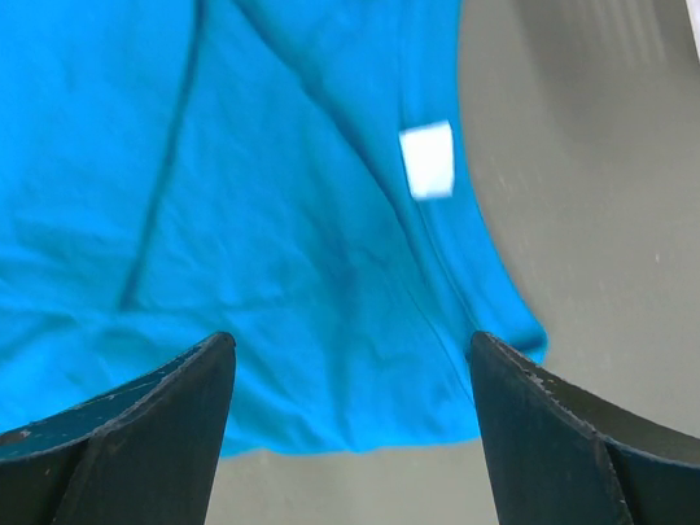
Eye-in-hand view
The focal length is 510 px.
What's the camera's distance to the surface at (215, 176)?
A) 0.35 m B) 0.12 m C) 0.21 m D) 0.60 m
C
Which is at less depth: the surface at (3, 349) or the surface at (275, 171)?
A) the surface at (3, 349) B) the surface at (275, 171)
B
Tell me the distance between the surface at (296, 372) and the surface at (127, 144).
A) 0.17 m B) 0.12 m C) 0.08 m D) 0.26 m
B
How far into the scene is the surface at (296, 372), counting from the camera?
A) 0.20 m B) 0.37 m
A
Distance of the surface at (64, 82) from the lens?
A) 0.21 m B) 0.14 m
A
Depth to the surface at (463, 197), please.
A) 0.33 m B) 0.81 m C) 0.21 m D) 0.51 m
C
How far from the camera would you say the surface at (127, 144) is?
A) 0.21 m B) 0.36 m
A
